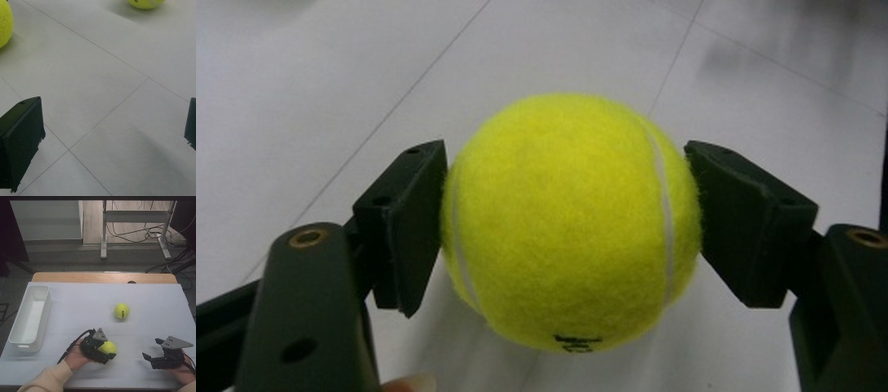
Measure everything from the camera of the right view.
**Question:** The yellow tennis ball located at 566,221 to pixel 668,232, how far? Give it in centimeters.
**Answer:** My estimate is 2.1 centimeters.

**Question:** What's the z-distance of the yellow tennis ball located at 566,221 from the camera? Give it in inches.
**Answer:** 2.4 inches, roughly.

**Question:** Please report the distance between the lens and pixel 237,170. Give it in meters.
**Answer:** That's 0.122 meters.

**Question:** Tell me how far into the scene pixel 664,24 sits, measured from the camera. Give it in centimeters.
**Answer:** That's 18.2 centimeters.

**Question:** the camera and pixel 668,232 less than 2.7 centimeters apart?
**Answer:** No

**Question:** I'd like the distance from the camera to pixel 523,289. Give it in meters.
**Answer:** Estimated at 0.064 meters.

